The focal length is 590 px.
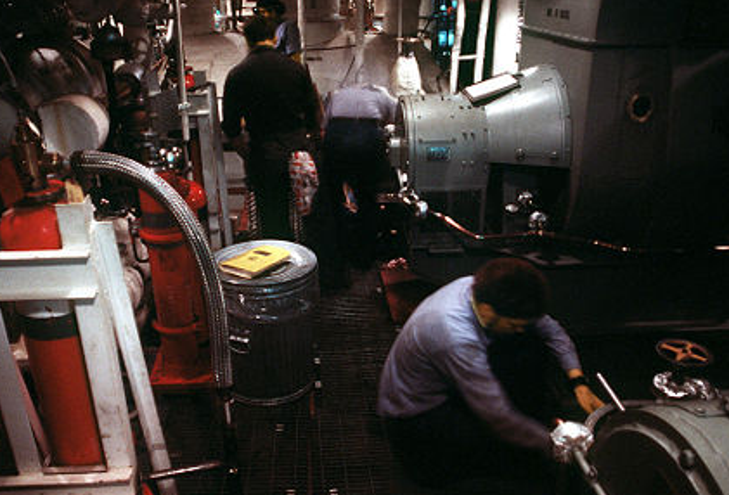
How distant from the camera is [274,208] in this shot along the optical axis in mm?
5856

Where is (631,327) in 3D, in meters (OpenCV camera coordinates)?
(2.26, 0.69, 5.08)

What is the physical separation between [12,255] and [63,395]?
2.26 feet

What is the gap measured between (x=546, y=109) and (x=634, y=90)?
2.11 feet

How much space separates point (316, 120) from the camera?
5662 mm

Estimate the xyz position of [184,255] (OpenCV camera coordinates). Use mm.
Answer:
(-1267, 58, 4054)

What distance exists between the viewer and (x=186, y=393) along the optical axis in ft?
13.9

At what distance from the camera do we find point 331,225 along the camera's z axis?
741 cm

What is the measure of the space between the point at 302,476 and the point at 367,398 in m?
0.90

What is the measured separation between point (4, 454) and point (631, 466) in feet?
9.50

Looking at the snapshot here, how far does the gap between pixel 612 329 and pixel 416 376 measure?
2.53m

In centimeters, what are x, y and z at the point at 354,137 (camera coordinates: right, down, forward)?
(-11, -105, 576)

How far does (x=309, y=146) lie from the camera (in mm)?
5842

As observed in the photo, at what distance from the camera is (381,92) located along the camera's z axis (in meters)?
5.90

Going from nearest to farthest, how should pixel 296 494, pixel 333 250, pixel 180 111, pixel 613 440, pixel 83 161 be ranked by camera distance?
1. pixel 613 440
2. pixel 83 161
3. pixel 296 494
4. pixel 180 111
5. pixel 333 250

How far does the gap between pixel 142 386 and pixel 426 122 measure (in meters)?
3.28

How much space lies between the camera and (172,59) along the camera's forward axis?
6177 mm

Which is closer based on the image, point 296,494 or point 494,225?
point 296,494

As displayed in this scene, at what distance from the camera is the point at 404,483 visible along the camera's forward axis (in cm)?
352

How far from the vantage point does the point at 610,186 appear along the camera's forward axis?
4738 mm

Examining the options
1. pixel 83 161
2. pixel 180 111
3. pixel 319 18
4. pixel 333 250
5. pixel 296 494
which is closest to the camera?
pixel 83 161

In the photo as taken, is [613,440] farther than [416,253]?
No

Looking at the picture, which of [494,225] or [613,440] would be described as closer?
[613,440]
